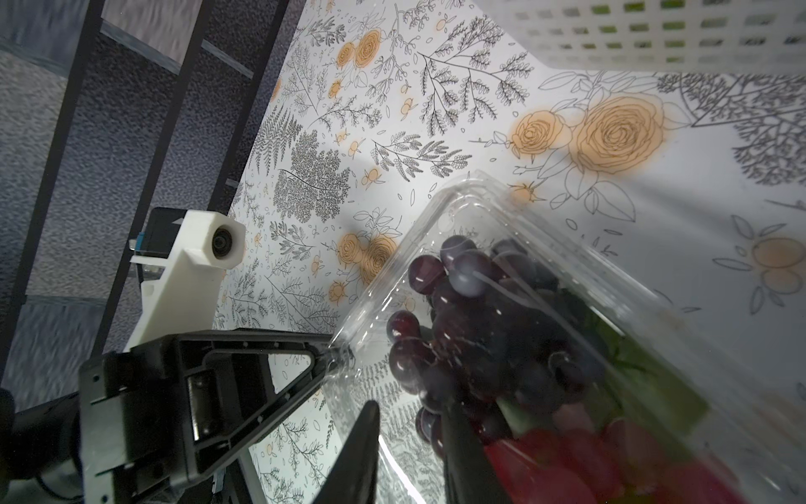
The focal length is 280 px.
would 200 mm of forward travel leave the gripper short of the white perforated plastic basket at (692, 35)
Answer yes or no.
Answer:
no
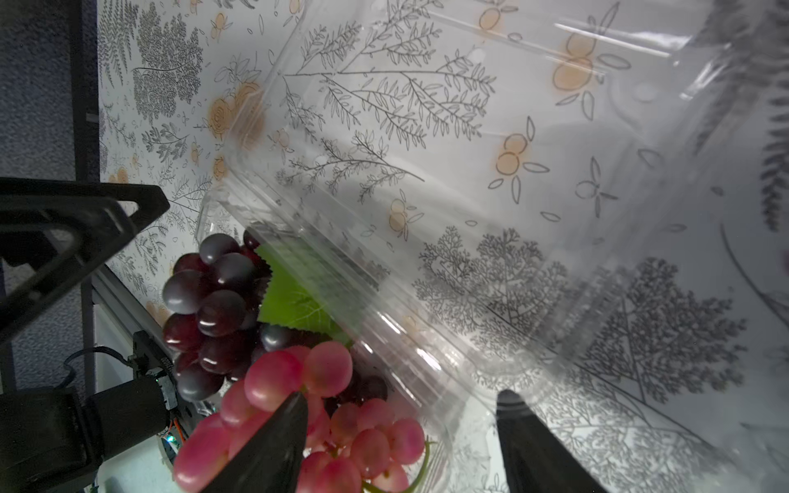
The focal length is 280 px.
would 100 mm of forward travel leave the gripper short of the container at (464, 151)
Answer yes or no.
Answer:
no
